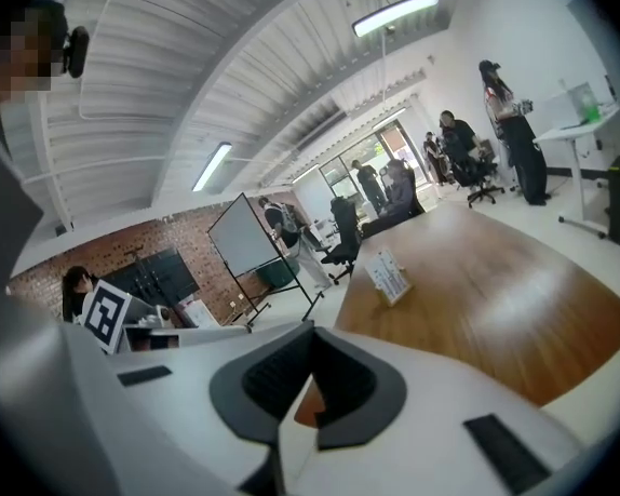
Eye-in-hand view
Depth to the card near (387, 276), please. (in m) 0.41
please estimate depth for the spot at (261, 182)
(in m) 4.58
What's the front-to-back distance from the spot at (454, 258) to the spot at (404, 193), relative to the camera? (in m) 1.26
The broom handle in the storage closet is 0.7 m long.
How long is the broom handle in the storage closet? The broom handle is 0.7 m long.
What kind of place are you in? An open office or workshop
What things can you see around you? I can see a wooden table, a small sign, office chairs, a whiteboard on a stand, a black-and-white marker, ceiling lights and several people.
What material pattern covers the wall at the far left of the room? Brick
